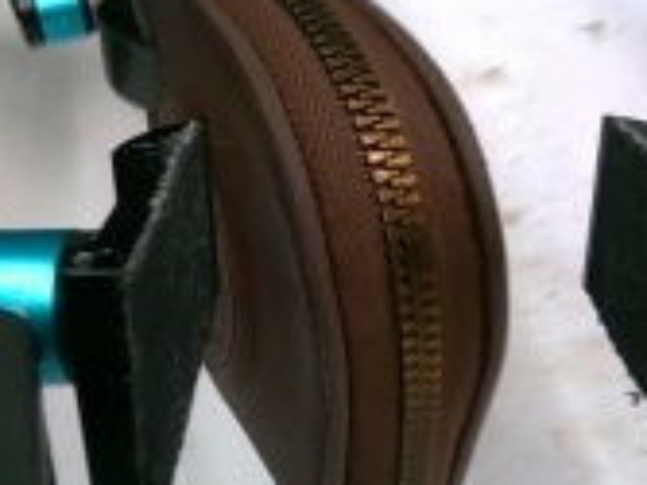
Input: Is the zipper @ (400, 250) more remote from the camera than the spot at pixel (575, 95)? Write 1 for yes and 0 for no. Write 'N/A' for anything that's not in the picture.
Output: 0
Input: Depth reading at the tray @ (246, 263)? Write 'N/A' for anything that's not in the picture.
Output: N/A
